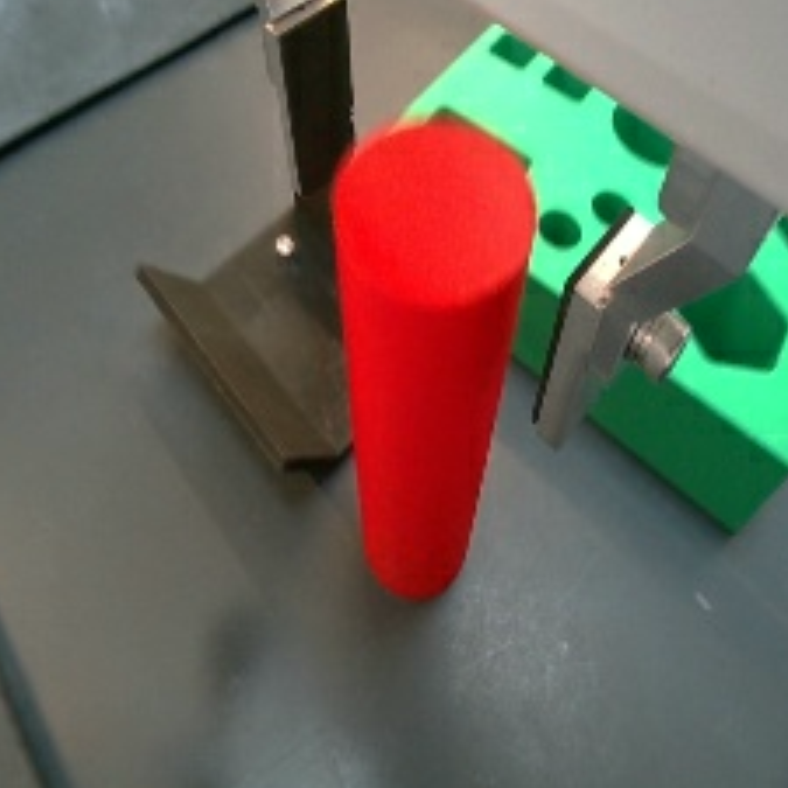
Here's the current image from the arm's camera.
- How wide should I open the fingers to get around the tall red cylinder at pixel [432, 222]?
- 4.3 cm.
- Please tell me the depth of the tall red cylinder at pixel [432, 222] as seen from the camera.
- 13.0 cm.
